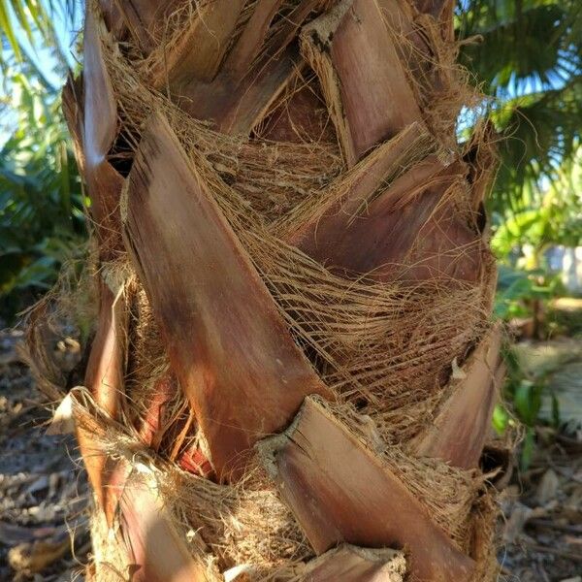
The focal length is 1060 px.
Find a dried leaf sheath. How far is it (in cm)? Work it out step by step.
Position in the image: (211, 306)
Opposite edges: (145, 134), (261, 436)
Apparent span = sqrt((261 - 145)^2 + (436 - 134)^2) = 324 px
True span: about 27.0 cm
Depth = focal length * true span / apparent span = 1060 * 27.0 / 324 = 88.3 cm
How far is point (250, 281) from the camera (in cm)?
87.0
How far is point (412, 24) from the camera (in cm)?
102.6
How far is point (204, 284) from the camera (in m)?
0.87
